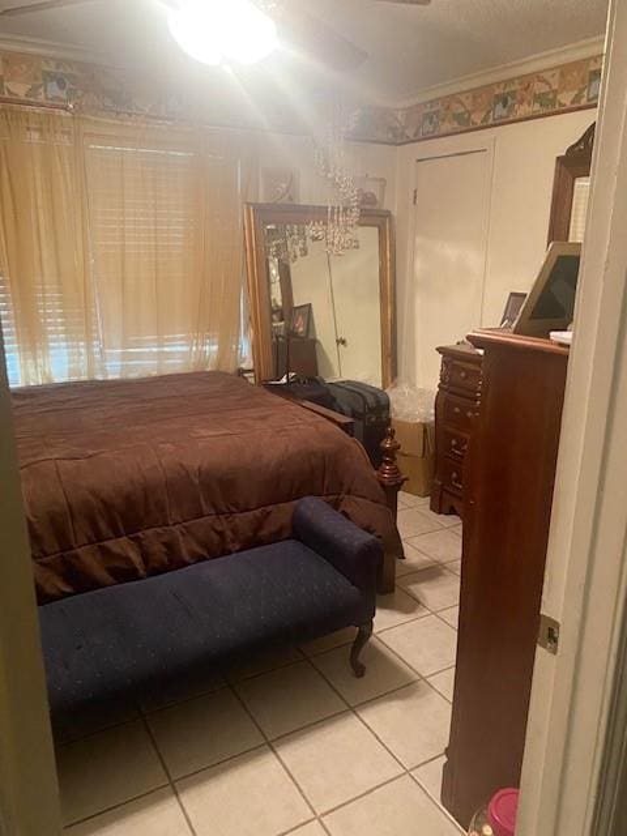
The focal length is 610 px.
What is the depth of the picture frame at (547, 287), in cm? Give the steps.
Edges: (578, 242), (536, 337)
True span: about 23.4 cm
Apparent span = sqrt((578 - 536)^2 + (337 - 242)^2) = 104 px
Distance from the camera = focal length * true span / apparent span = 610 * 23.4 / 104 = 137.2 cm
